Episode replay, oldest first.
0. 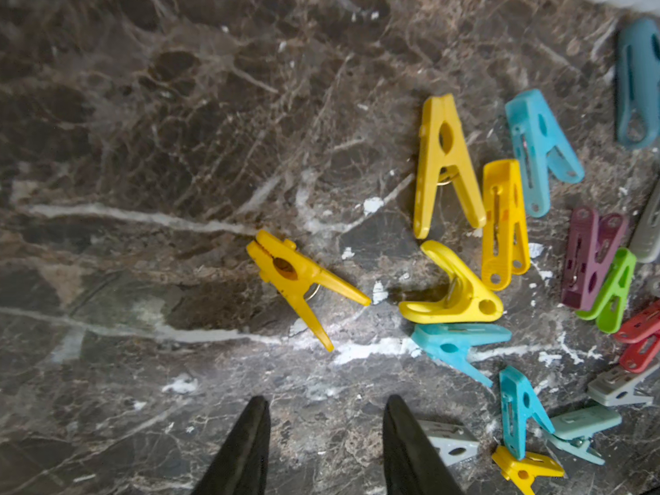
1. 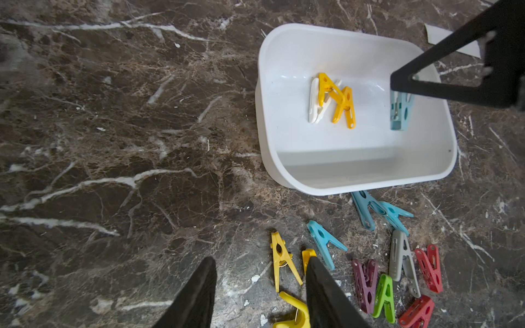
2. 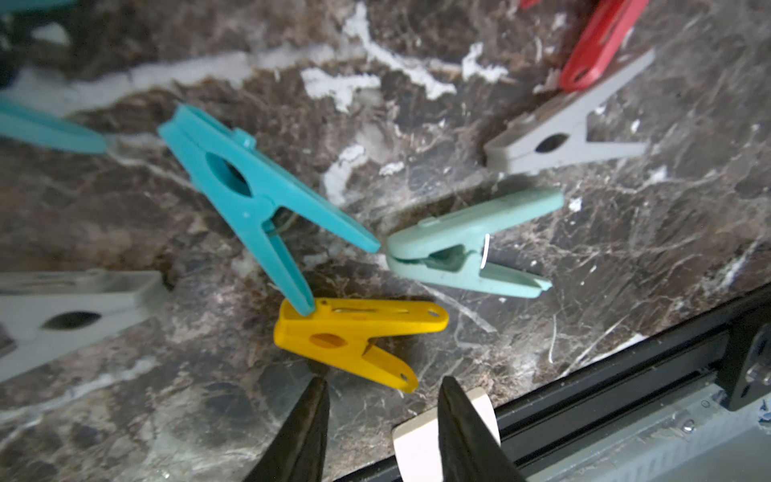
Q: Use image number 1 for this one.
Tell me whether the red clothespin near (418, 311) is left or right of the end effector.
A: Right
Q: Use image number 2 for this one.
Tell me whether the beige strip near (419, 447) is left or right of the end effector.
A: Right
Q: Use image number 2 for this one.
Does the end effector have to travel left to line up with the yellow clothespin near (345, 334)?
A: Yes
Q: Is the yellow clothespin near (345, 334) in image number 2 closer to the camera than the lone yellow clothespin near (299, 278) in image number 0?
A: Yes
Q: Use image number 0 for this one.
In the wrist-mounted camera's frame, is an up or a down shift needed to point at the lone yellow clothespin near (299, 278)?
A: Up
